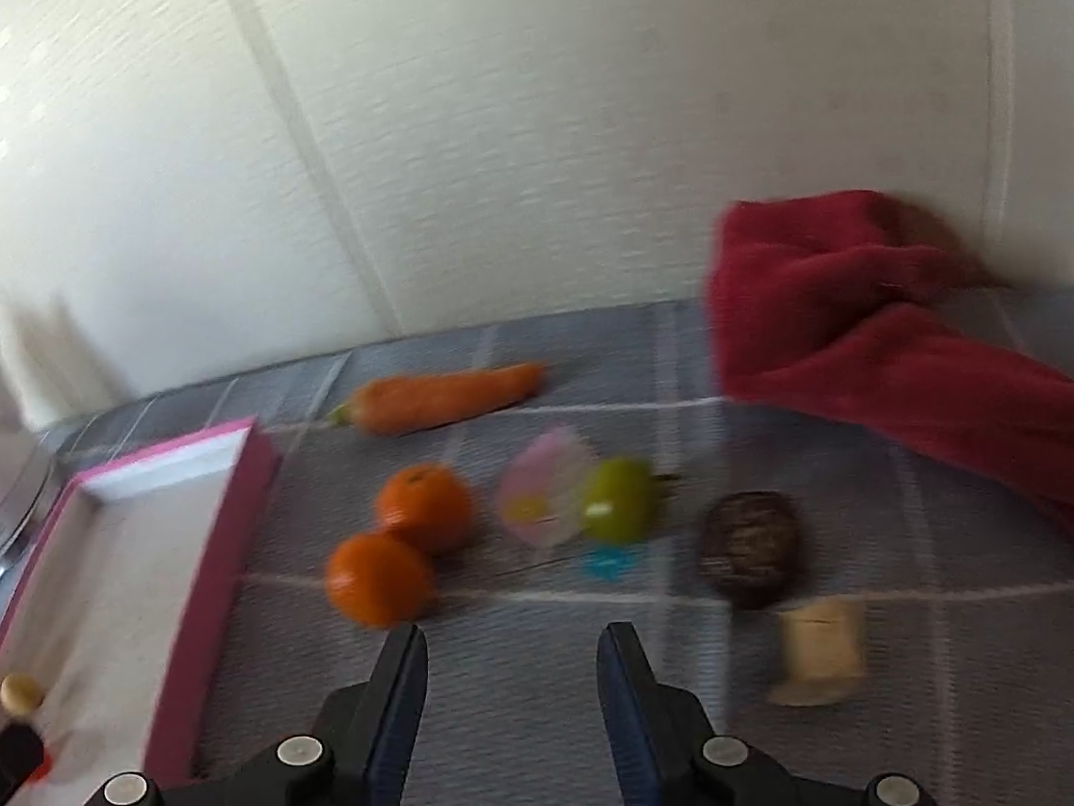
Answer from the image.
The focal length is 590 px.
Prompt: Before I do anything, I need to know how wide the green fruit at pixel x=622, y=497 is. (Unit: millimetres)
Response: 29 millimetres

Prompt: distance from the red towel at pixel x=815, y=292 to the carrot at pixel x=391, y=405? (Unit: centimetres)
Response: 20.6 centimetres

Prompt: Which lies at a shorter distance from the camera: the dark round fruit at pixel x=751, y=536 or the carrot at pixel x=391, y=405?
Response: the dark round fruit

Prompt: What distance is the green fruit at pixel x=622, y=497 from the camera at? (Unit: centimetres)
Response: 21.3 centimetres

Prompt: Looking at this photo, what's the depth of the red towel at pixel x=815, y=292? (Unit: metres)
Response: 0.212 metres

